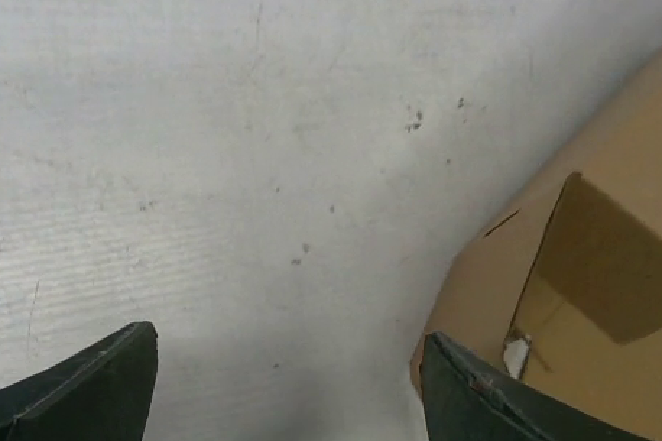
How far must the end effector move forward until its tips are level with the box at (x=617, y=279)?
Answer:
~4cm.
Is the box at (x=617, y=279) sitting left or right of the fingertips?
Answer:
Right.
